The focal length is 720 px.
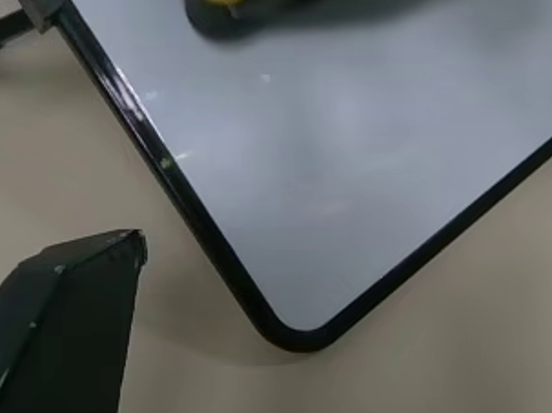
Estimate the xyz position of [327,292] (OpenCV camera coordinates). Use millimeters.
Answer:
(12, 20, 166)

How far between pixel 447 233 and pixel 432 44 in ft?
0.17

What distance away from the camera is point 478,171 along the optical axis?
18.9cm

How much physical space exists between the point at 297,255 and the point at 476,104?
69 mm

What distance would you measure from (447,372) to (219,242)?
60 millimetres

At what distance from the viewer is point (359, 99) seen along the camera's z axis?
17.9 cm

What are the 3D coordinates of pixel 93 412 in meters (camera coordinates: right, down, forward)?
(-0.021, 0.024, 0.084)

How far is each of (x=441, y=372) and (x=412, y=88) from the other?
0.07 metres

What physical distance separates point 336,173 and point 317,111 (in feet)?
0.05

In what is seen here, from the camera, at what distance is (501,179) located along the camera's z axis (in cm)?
19.2

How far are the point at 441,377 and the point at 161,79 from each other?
0.303 feet

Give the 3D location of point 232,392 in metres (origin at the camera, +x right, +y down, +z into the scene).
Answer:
(-0.009, 0.040, 0.158)

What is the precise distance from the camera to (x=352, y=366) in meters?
0.17

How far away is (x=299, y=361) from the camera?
16.5cm

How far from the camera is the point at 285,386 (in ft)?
0.53

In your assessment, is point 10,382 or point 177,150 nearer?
point 10,382

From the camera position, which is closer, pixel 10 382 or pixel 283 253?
pixel 10 382

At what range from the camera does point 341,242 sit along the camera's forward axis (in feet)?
0.56

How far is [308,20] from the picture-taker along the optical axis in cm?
17.7

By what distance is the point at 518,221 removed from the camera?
7.50 inches
